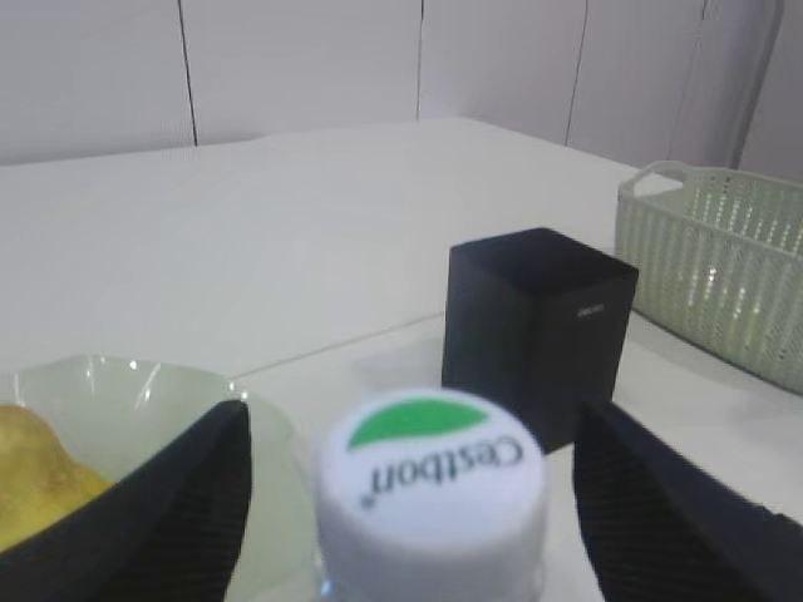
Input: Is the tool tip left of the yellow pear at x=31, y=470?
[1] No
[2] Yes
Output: 1
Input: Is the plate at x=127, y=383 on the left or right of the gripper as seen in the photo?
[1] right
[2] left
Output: 2
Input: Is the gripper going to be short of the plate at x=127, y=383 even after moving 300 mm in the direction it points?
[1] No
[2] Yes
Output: 1
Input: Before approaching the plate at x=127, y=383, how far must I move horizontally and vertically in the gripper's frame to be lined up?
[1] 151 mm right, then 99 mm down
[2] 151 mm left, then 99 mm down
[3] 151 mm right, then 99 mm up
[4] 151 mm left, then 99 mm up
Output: 2
